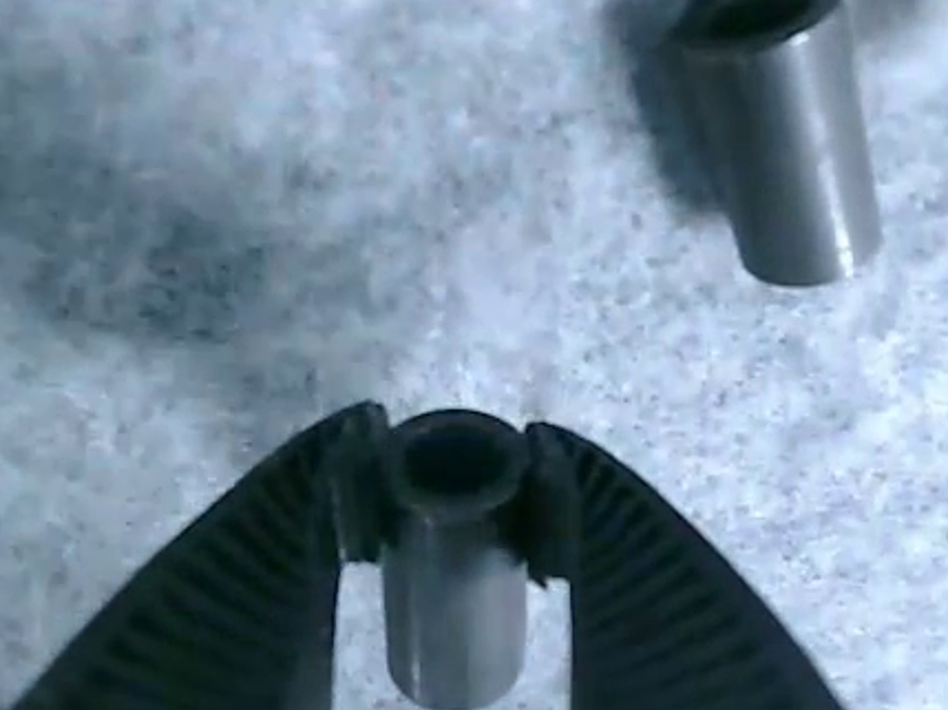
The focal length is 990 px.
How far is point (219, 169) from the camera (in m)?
0.122
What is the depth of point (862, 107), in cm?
11.6
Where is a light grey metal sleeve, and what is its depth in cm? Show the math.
Position in the image: (454, 465)
Endpoints: (381, 561), (524, 561)
Apparent size = 524 - 381 = 143 px
True size ≈ 1.7 cm
Depth = focal length × true size / apparent size = 990 × 1.7 / 143 = 11.8 cm
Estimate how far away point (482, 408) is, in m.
0.148
